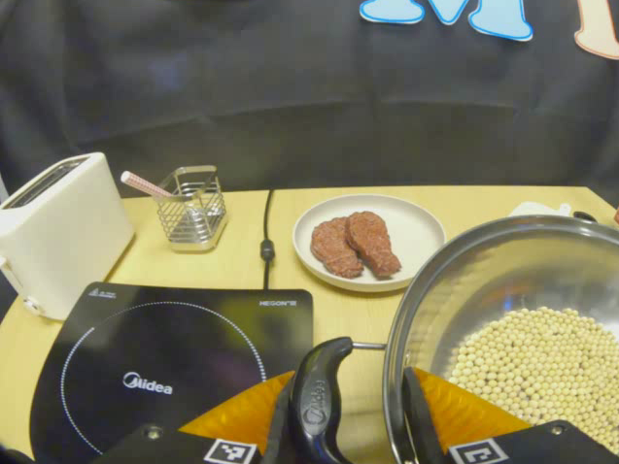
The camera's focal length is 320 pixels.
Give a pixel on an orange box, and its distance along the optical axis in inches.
Can't see any orange box.
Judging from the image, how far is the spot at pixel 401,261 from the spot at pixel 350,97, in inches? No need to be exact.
~14 inches.
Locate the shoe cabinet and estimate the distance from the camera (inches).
Not in this picture.
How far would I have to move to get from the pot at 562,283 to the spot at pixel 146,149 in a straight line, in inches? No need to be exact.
~29 inches.
